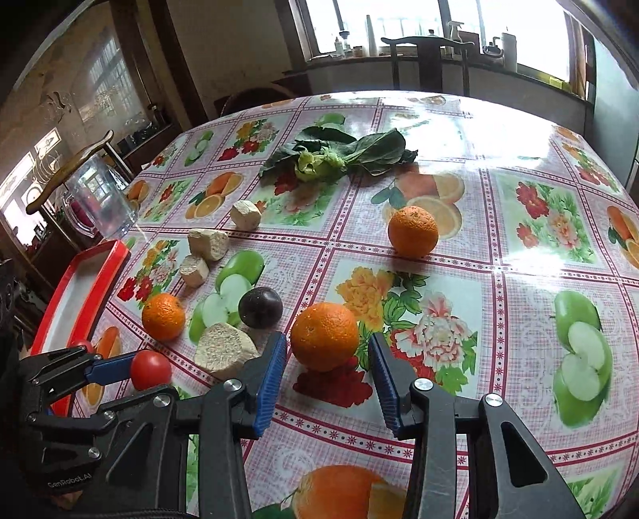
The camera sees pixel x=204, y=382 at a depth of 5.3 inches.
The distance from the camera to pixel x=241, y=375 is 3.3 inches.
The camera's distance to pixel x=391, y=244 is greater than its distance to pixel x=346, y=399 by 2.3 inches.
